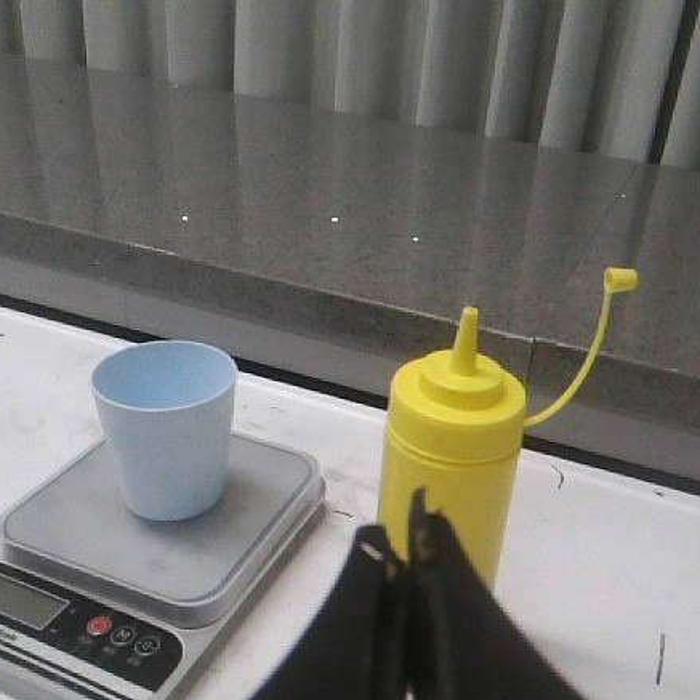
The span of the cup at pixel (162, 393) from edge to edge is 64 millimetres.
